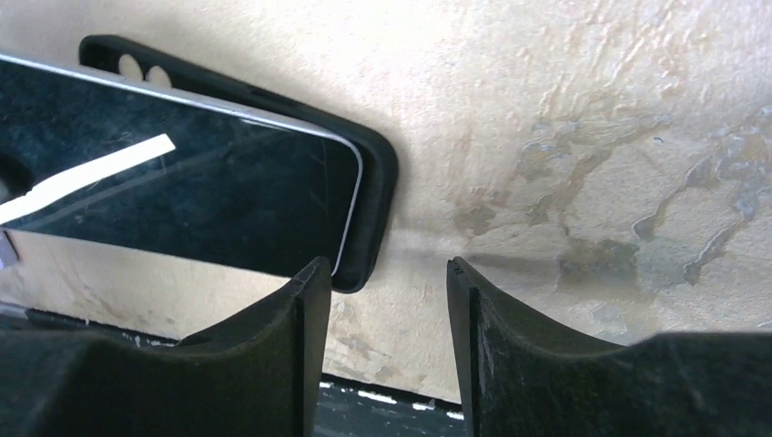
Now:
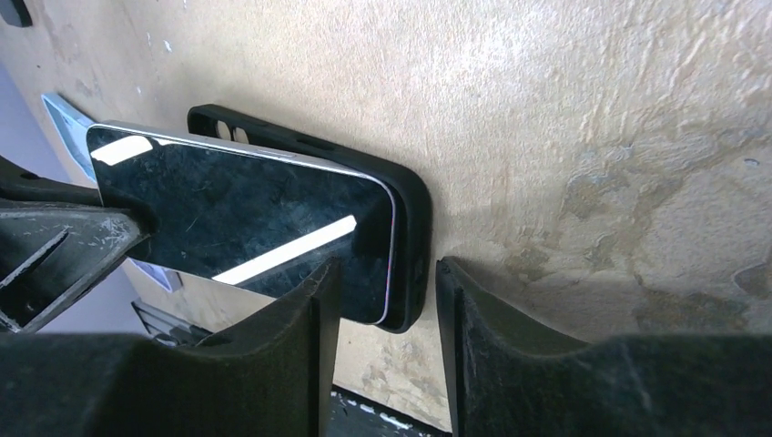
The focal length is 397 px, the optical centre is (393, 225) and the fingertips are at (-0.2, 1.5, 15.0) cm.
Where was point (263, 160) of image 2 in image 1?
[211, 113]
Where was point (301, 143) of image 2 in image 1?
[258, 96]
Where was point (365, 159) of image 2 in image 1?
[331, 118]
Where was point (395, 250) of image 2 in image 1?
[353, 212]
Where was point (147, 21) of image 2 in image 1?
out of view
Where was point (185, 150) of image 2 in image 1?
[92, 92]
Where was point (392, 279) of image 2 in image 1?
[347, 241]
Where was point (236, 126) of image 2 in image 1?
[154, 64]
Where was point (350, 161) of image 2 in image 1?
[323, 121]
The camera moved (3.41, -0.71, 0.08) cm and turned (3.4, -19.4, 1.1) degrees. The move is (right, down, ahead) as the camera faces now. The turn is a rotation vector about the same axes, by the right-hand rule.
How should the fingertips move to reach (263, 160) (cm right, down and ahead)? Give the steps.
In image 1: (211, 113)
Lens distortion: small
With the camera's turn undone = (211, 113) rotated by (-3.4, 19.4, -1.1) degrees = (356, 149)
Shift in x = 356 − 263 = 93 px
Pixels from centre = 356 − 393 = -37 px
Depth = (focal length × move right − pixels from centre × move ahead) / shift = (397 × 3.41 − (-37) × 0.08) / 93 = (1353.77 − (-2.96)) / 93 = 1356.73 / 93 = 14.6 cm
Right of the camera = (x − centre x) × depth / focal length = (263 − 393) × 14.6 / 397 = -4.8 cm
Down from the camera = (y − centre y) × depth / focal length = (160 − 225) × 14.6 / 397 = -2.4 cm
Offset = (right, down, depth) − fingertips = (-4.8, -2.4, 14.6) − (-0.2, 1.5, 15.0) = (-4.6, -3.9, -0.4) cm
Would the fingertips close on that exact spot? no
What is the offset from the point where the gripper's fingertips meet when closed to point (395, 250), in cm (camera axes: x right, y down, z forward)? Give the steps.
In image 1: (353, 212)
Lens distortion: small
With the camera's turn undone = (353, 212) rotated by (-3.4, 19.4, -1.1) degrees = (489, 235)
Shift in x = 489 − 395 = 94 px
Pixels from centre = 489 − 393 = 96 px
Depth = (focal length × move right − pixels from centre × move ahead) / shift = (397 × 3.41 − 96 × 0.08) / 94 = (1353.77 − 7.68) / 94 = 1346.09 / 94 = 14.3 cm
Right of the camera = (x − centre x) × depth / focal length = (395 − 393) × 14.3 / 397 = 0.1 cm
Down from the camera = (y − centre y) × depth / focal length = (250 − 225) × 14.3 / 397 = 0.9 cm
Offset = (right, down, depth) − fingertips = (0.1, 0.9, 14.3) − (-0.2, 1.5, 15.0) = (0.3, -0.6, -0.7) cm
Would the fingertips close on that exact spot? yes
